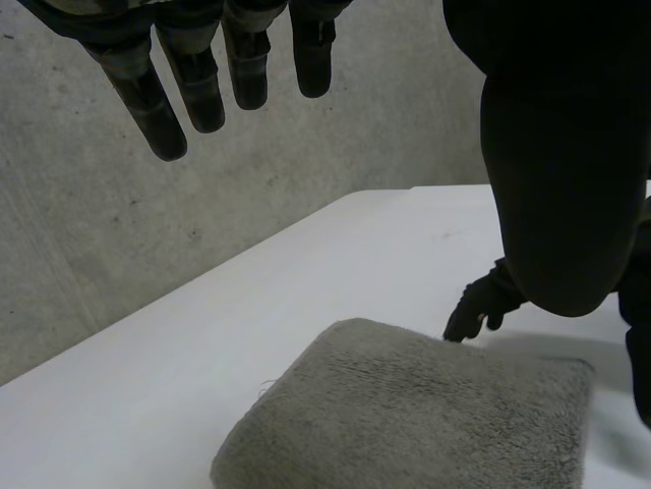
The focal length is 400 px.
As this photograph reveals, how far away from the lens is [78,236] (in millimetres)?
603

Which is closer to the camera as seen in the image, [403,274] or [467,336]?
[467,336]

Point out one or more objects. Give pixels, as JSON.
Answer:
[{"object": "towel", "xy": [427, 422]}]

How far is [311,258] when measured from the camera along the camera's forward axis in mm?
669

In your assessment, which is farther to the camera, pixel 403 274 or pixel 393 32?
pixel 393 32

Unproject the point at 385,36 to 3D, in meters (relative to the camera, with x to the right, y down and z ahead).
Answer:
(0.156, -0.564, 1.058)

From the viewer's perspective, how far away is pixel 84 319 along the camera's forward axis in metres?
0.618

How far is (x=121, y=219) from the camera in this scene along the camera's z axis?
2.113 ft

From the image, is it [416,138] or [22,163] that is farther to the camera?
[416,138]

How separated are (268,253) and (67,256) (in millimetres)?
322

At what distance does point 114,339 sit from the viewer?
587 millimetres

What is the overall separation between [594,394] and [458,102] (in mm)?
1251

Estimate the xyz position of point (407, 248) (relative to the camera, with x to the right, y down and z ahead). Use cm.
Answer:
(12.1, 0.0, 59.9)

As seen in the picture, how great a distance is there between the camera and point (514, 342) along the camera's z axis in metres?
0.355

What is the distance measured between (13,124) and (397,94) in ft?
2.920

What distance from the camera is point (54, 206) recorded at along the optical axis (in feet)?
1.898

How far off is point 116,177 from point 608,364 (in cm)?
67.5

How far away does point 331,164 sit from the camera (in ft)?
3.159
